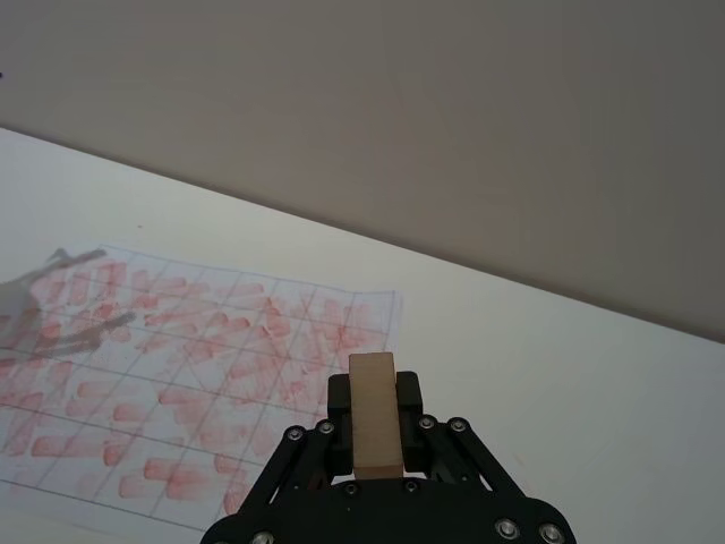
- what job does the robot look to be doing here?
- It seems to be making red marks on a sheet of paper.
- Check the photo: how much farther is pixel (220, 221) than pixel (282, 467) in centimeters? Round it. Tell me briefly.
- 29 cm more distance.
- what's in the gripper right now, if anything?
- It's holding a light brown rectangular block.
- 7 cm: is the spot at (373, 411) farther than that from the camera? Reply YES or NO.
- YES.
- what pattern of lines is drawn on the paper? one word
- Grid
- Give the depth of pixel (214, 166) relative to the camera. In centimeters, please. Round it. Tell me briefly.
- 46 cm.
